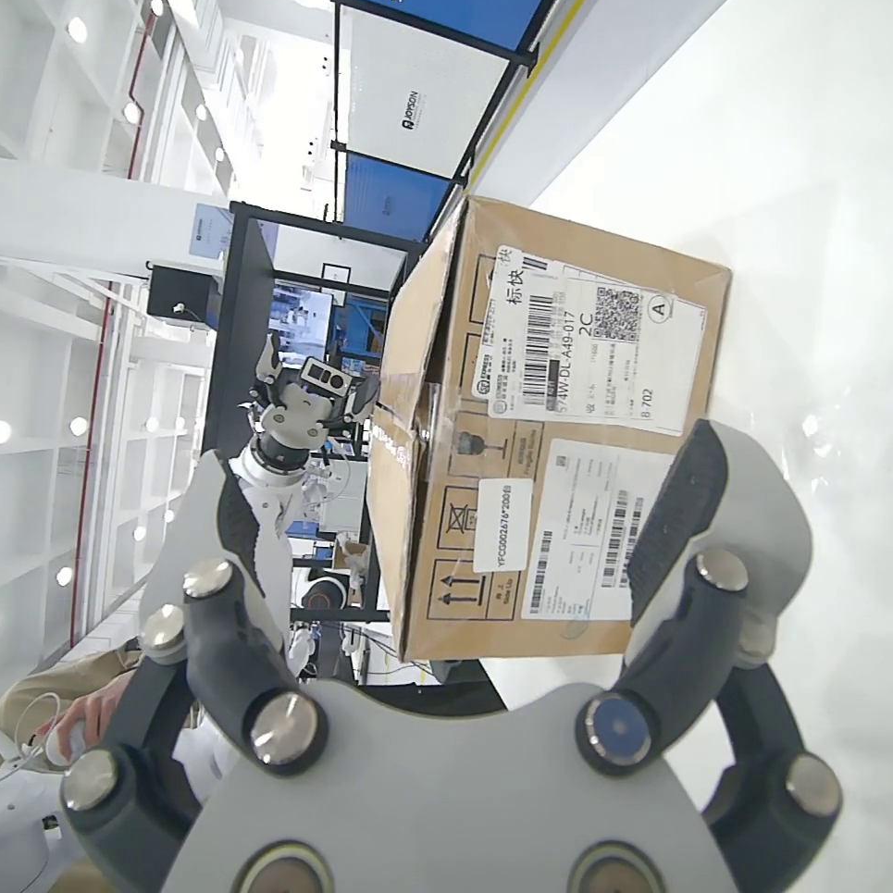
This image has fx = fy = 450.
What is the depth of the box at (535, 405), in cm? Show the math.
Real size ≈ 23.2 cm
Opposite edges: (463, 657), (586, 228)
Size in pixels = √((586 - 463)² + (657 - 228)²) = 446 px
Distance from the camera = focal length · real size / size in pixels = 450 · 23.2 / 446 = 23.4 cm
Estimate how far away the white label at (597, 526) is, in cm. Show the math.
Real size ≈ 9.5 cm
Opposite edges: (580, 618), (612, 446)
Size in pixels = √((612 - 580)² + (618 - 446)²) = 175 px
Distance from the camera = focal length · real size / size in pixels = 450 · 9.5 / 175 = 24.4 cm
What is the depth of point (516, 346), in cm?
22.6
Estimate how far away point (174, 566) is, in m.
0.084
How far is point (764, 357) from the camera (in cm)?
22.9
